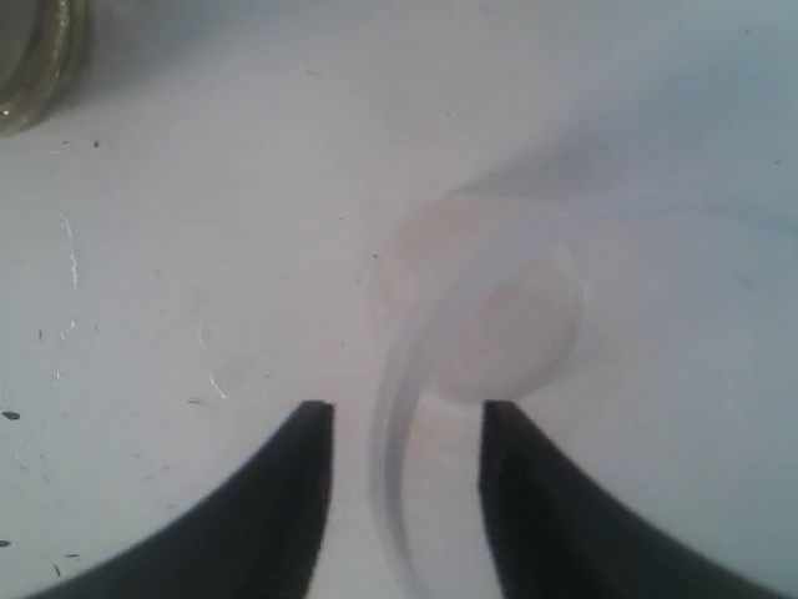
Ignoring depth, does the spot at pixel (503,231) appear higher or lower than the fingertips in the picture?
higher
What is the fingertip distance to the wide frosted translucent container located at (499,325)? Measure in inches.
5.2
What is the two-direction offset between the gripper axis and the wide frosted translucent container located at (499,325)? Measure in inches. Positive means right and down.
[1.5, 1.3]
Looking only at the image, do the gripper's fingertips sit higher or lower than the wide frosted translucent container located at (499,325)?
lower
